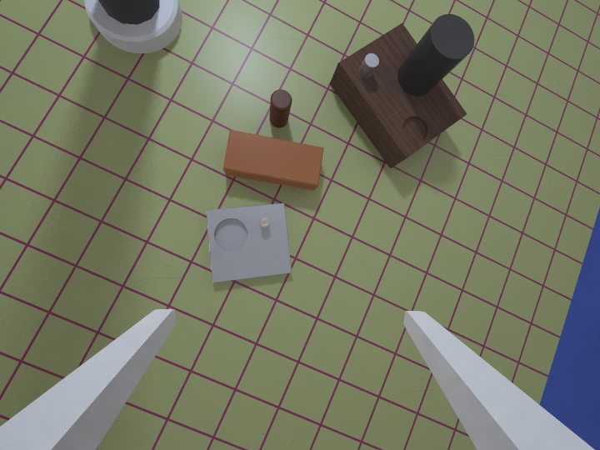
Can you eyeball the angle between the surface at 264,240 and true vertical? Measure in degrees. 90
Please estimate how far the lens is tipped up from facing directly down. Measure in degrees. 9
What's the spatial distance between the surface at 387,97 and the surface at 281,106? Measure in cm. 11.3
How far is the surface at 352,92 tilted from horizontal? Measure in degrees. 90
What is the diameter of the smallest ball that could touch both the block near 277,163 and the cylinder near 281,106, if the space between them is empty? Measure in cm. 2.2
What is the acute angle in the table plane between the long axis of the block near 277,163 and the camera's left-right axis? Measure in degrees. 8
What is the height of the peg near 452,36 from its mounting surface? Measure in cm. 5.9
